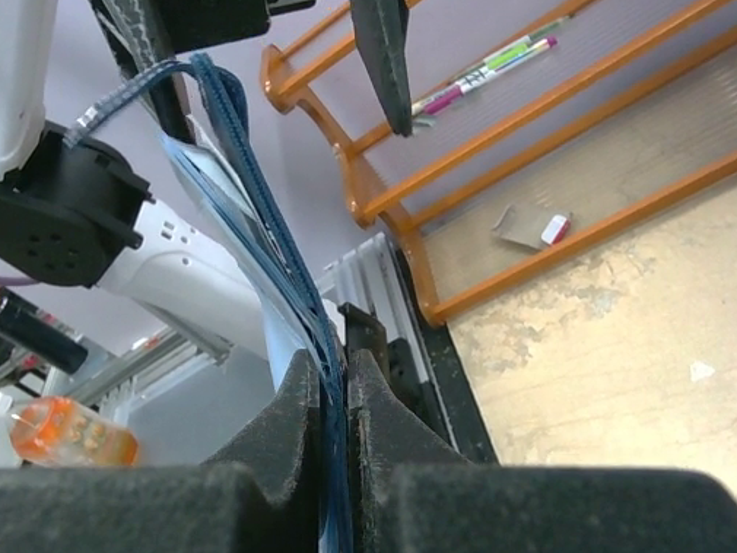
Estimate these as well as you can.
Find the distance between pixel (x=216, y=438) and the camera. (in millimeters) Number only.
747
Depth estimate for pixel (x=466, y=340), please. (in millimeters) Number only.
616
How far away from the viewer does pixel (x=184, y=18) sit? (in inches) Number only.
8.3
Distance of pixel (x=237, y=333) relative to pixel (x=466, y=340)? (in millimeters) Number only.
270
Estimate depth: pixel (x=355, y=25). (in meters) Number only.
0.198
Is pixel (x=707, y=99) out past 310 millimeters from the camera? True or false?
True.
